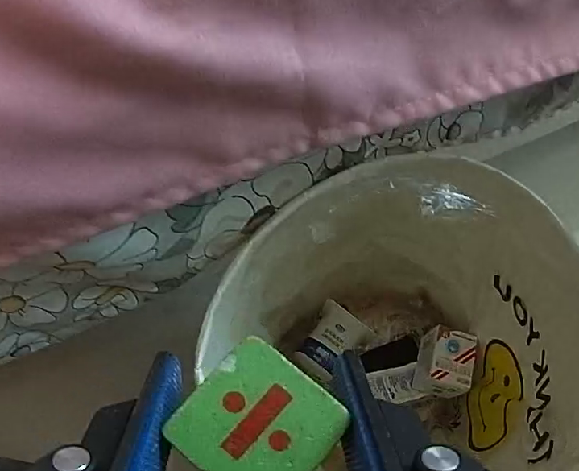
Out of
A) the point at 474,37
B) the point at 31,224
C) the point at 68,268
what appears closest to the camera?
the point at 31,224

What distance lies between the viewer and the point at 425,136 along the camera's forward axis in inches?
12.00

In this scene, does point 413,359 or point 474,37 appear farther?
point 413,359

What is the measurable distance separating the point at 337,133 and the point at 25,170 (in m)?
0.110

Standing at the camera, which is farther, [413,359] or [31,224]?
[413,359]

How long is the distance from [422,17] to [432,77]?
0.103 ft

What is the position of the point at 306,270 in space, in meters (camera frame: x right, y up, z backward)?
(0.012, -0.026, -0.356)

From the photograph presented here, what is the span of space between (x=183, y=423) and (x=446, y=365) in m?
0.385

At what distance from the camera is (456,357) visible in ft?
1.423

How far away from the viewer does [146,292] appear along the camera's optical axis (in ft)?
0.909

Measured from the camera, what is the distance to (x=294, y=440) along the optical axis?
0.304ft

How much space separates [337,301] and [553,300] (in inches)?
9.96

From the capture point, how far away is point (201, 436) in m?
0.092

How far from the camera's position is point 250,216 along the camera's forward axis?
0.895ft

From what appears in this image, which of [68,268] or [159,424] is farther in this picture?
[68,268]

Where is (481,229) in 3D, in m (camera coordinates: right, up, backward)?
(0.138, 0.005, -0.337)

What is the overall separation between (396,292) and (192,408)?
441 millimetres

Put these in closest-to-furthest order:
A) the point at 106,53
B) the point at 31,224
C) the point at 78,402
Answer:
the point at 106,53 < the point at 31,224 < the point at 78,402

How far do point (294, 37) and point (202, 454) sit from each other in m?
0.114

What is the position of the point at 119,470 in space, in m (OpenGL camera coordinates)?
(-0.029, -0.040, -0.074)

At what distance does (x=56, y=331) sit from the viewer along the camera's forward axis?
0.262m

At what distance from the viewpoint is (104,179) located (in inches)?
5.82

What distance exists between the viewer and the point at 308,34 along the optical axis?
0.139 metres
